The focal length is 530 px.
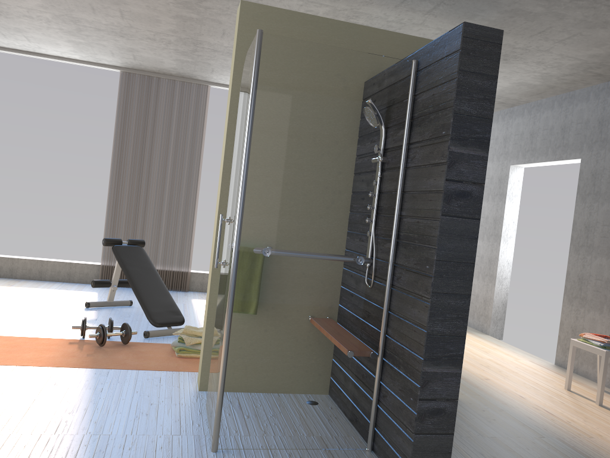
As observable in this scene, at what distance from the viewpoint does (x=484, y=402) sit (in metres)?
3.83

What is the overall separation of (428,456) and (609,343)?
8.17 feet

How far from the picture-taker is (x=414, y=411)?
2.42 metres

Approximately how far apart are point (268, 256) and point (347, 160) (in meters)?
0.63

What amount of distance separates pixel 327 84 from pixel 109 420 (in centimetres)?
211

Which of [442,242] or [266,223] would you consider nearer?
[442,242]

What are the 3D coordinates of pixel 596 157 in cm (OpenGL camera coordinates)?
(277, 68, -502)

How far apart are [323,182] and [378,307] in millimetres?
717

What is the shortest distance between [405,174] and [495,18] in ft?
5.96

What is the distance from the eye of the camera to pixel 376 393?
9.17 feet

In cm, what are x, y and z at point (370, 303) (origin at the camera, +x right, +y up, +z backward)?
(34, -39, -276)

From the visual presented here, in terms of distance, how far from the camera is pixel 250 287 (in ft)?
8.54

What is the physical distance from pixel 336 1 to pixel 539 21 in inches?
57.3

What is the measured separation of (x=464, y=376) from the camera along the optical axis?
448 cm

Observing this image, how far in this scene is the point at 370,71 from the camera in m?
2.69

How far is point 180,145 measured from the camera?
6.89 m

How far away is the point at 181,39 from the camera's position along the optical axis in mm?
5149

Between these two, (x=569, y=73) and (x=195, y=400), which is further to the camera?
(x=569, y=73)

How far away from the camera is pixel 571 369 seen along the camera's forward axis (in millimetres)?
4395

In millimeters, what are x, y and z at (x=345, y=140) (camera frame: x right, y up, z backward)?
(204, 448, -2674)

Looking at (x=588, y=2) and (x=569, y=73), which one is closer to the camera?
(x=588, y=2)

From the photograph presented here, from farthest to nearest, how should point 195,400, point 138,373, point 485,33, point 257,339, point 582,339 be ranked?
point 582,339 > point 138,373 > point 195,400 > point 257,339 > point 485,33

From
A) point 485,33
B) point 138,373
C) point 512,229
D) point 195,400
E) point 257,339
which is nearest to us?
point 485,33
